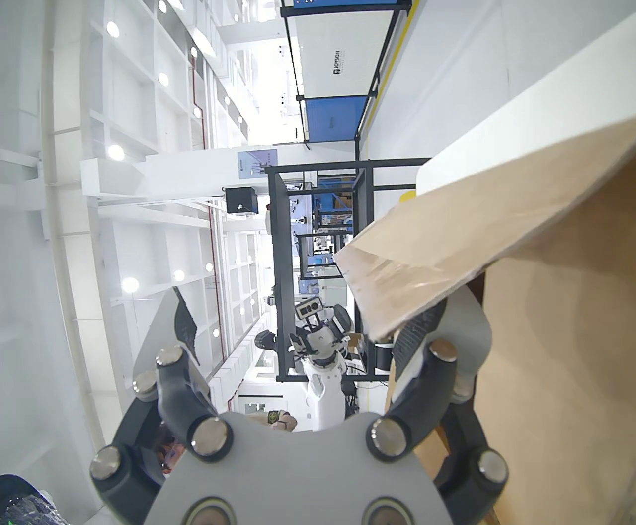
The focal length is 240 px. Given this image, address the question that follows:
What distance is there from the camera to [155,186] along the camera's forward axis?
3.770 meters

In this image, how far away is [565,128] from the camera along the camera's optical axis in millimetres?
232

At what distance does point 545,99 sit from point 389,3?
2.581 metres

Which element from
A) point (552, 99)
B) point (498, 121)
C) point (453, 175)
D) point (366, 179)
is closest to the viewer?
point (552, 99)

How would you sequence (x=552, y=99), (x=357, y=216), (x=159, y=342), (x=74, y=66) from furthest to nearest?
(x=74, y=66), (x=357, y=216), (x=552, y=99), (x=159, y=342)

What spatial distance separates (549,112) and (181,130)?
213.75 inches

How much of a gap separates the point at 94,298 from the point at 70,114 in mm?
2363

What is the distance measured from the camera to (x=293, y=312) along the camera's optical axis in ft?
3.210

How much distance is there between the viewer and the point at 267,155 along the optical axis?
11.946ft

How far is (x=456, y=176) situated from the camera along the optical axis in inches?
18.69

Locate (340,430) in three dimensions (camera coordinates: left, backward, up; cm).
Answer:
(-0.8, -6.3, -4.5)

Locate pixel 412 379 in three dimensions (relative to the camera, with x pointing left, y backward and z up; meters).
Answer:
(-0.030, -0.072, -0.036)

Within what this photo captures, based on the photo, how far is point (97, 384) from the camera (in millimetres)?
3277

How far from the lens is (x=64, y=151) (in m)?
2.810

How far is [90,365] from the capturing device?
10.634 feet

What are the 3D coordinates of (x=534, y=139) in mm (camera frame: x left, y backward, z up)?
(-280, -278, 153)

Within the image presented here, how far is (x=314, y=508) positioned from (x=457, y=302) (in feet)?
0.226

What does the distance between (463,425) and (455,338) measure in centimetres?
2.5

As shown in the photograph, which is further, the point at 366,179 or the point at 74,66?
the point at 74,66

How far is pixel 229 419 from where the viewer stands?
6.4 centimetres

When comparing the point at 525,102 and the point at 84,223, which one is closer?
the point at 525,102

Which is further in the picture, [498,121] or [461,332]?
[498,121]

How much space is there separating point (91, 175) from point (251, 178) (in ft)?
6.644
